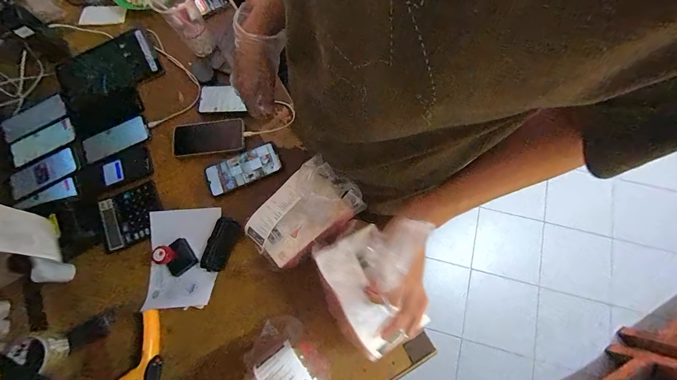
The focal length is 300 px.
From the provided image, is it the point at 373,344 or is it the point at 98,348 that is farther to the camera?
the point at 98,348

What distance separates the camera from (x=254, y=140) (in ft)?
2.289

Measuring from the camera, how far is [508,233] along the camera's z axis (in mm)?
1470

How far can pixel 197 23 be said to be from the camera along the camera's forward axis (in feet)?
2.449

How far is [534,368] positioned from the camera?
4.123ft

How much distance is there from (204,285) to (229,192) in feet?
0.661

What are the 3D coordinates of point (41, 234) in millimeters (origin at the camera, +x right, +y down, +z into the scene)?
(-345, 52, 344)

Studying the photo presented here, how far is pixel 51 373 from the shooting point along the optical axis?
1.849 ft

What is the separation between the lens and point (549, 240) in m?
1.418

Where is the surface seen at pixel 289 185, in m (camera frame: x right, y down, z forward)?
(-0.096, -0.010, 0.578)

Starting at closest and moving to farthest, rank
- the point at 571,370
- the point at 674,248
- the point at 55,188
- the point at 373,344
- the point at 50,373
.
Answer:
the point at 373,344, the point at 50,373, the point at 55,188, the point at 571,370, the point at 674,248

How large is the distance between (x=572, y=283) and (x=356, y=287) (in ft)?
4.645

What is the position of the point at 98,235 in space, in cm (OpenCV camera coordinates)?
(-52.7, 9.9, 65.1)

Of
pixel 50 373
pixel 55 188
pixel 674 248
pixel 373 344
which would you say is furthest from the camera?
pixel 674 248

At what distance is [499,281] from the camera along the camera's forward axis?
1397mm

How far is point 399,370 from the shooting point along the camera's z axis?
1.820 feet

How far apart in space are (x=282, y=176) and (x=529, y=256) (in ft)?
4.294

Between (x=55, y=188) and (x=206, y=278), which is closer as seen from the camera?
(x=206, y=278)

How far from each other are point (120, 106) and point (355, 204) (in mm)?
678

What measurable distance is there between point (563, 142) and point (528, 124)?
43 millimetres

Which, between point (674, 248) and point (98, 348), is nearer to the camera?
point (98, 348)

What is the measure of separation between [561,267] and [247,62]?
159.3 cm

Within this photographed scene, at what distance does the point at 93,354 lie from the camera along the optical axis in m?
0.591
